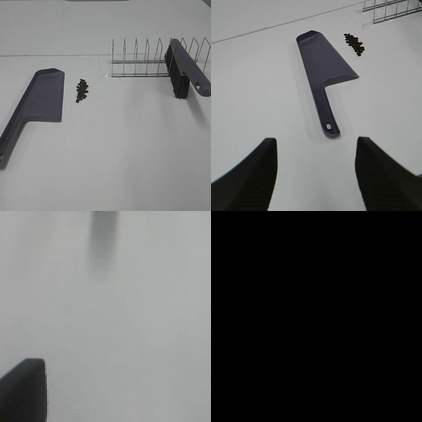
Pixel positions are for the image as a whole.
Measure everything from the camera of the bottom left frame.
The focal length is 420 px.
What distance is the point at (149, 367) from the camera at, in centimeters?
39 centimeters.
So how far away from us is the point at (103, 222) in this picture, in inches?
20 inches.
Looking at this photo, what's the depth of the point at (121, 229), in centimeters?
50 centimeters.
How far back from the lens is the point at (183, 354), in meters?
0.39 meters.
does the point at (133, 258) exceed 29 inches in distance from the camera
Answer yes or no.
No.
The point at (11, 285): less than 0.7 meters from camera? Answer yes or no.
Yes.
